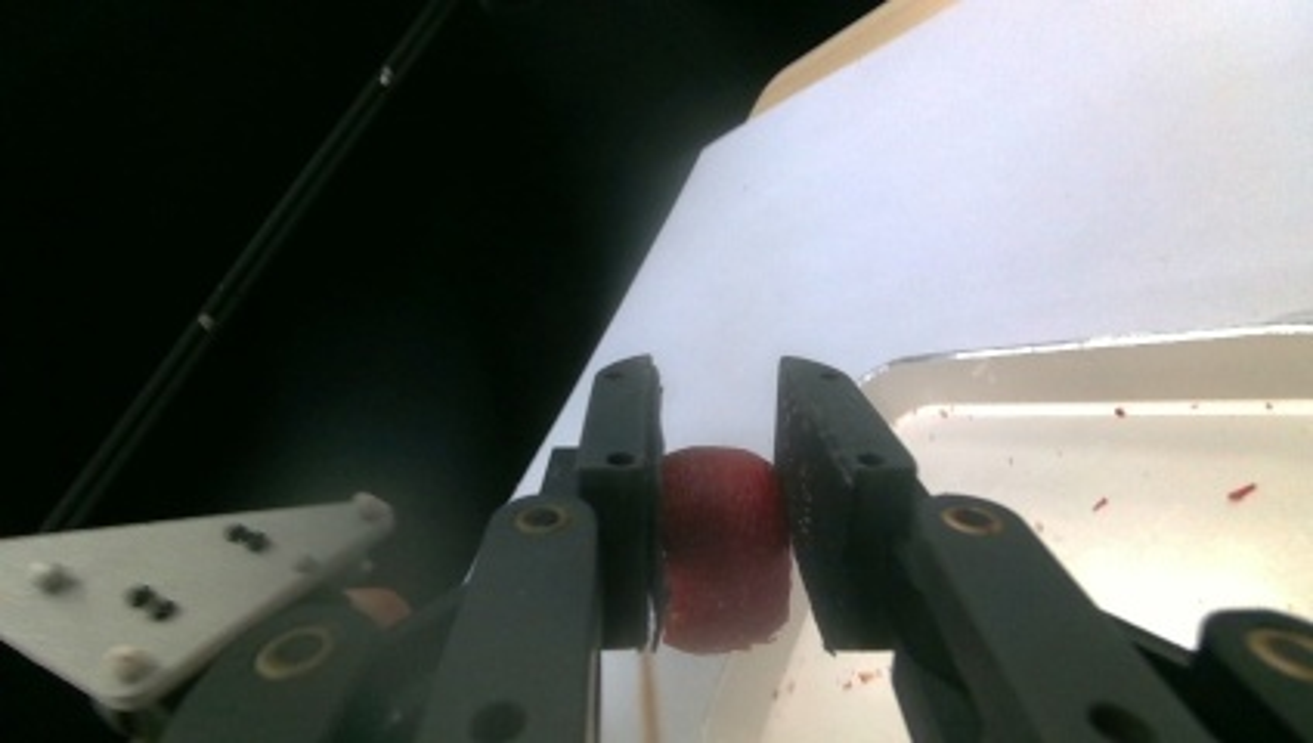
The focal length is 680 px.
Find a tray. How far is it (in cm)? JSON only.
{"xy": [1085, 360], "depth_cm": 16.9}
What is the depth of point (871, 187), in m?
0.33
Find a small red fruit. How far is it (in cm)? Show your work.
Location: (723, 546)
Edges: (723, 446), (729, 650)
Span in the image = √((729 - 723)² + (650 - 446)²) = 204 px
Physical span ≈ 3.0 cm
Depth = focal length × physical span / span in the image = 680 × 3.0 / 204 = 10.0 cm
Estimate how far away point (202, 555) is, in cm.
14.3
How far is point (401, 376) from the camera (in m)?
1.03
